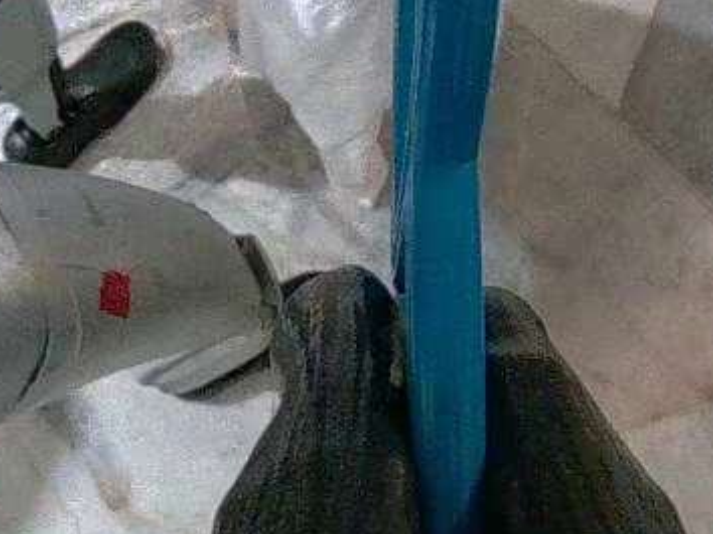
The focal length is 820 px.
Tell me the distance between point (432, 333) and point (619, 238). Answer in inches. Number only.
28.6

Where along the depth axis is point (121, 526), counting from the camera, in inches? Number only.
30.3

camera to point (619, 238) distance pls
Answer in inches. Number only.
29.7

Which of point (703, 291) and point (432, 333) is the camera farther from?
point (703, 291)

